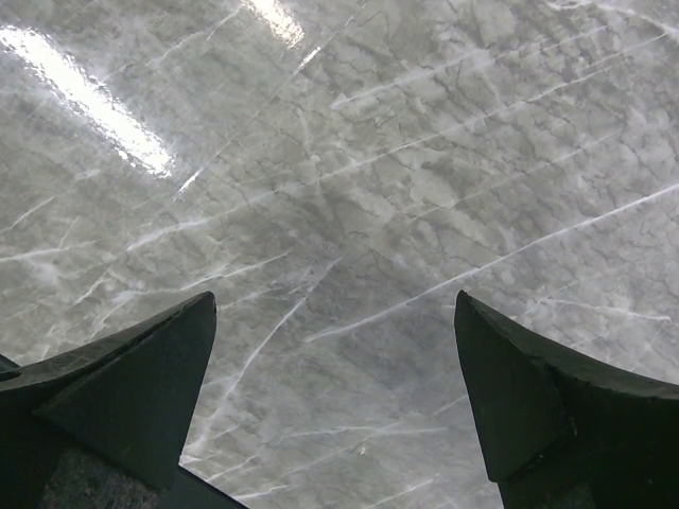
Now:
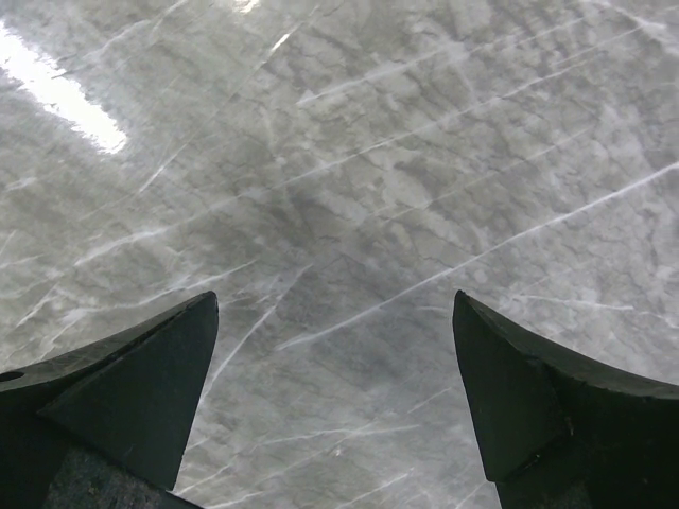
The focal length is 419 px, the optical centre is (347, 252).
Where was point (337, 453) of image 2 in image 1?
[362, 451]
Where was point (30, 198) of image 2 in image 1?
[93, 188]
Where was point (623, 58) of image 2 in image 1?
[650, 64]
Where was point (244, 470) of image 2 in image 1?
[271, 461]
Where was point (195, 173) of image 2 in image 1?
[237, 168]
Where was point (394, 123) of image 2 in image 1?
[422, 125]
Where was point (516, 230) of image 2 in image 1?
[543, 232]
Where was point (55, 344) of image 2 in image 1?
[105, 323]
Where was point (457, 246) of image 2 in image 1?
[484, 246]
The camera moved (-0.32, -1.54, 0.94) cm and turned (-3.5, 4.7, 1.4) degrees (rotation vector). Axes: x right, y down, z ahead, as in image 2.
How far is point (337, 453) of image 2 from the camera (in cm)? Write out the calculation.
Same point in image 1: (362, 451)
Lens distortion: small
Corrected for the turn = (362, 451) rotated by (3.5, -4.7, -1.4) degrees = (332, 420)
Disparity in y = 420 - 453 = -33 px
Pixels from centre = 420 - 252 = 168 px
Depth = (focal length × move down - pixels from centre × move ahead) / disparity = (419 × (-1.54) - 168 × 0.94) / (-33) = (-645.26 - 157.92) / (-33) = -803.18 / (-33) = 24.3 cm
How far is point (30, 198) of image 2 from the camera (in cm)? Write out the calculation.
Same point in image 1: (93, 188)
Lens distortion: small
Corrected for the turn = (93, 188) rotated by (3.5, -4.7, -1.4) degrees = (38, 164)
Disparity in y = 164 - 198 = -34 px
Pixels from centre = 164 - 252 = -88 px
Depth = (focal length × move down - pixels from centre × move ahead) / disparity = (419 × (-1.54) - (-88) × 0.94) / (-34) = (-645.26 - (-82.72)) / (-34) = -562.54 / (-34) = 16.5 cm
